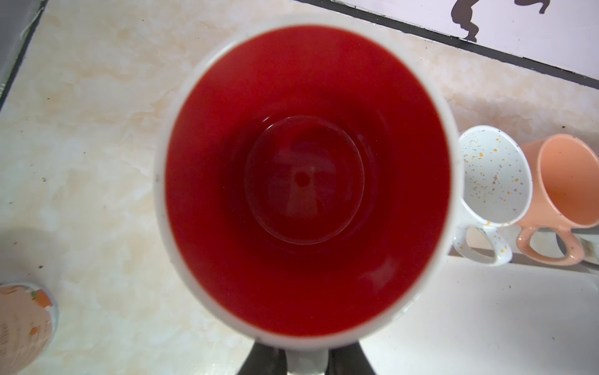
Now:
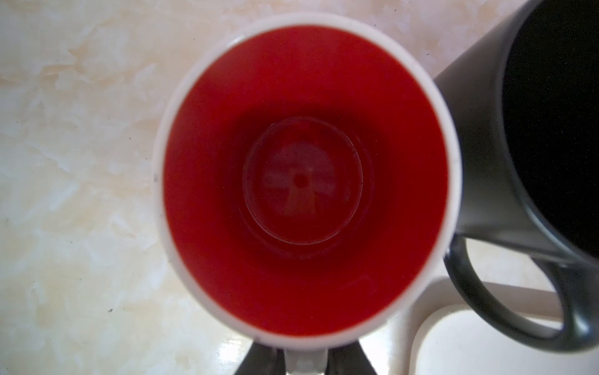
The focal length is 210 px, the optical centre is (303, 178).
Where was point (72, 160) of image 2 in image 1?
[150, 169]
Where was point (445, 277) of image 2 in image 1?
hidden
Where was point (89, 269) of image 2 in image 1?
[160, 236]
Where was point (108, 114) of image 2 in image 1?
hidden
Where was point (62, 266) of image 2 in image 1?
[142, 234]
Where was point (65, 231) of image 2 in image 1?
[145, 213]
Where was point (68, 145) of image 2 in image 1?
[147, 160]
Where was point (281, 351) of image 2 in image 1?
on the gripper
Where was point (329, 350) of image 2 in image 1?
on the gripper
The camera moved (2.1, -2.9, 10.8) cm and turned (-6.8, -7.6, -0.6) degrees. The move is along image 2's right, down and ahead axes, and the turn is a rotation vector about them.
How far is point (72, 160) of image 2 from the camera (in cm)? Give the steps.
Match in image 1: (150, 169)
Lens distortion: small
Without the rotation = (150, 169) rotated by (6.8, 7.6, 0.6) degrees = (188, 144)
Shift in x = 188 - 72 = 116 px
Pixels from centre = 188 - 303 = -115 px
Depth = (focal length × move right - pixels from centre × move ahead) / shift = (210 × 2.1 - (-115) × 10.8) / 116 = (441 - (-1242)) / 116 = 1683 / 116 = 14.5 cm
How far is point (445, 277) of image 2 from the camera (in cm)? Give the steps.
Match in image 1: hidden, so can't triangulate
Depth ≈ 14.7 cm
